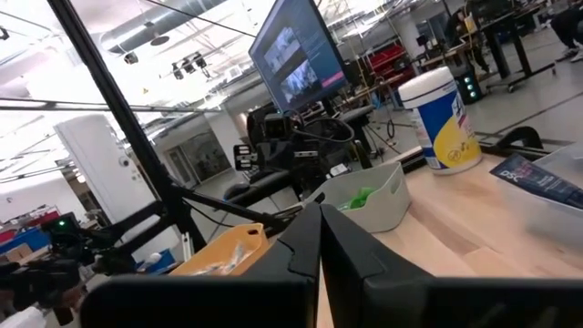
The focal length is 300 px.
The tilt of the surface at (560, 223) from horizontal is 81 deg.
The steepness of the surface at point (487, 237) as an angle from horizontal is 0 deg.
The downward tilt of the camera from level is 9 deg.
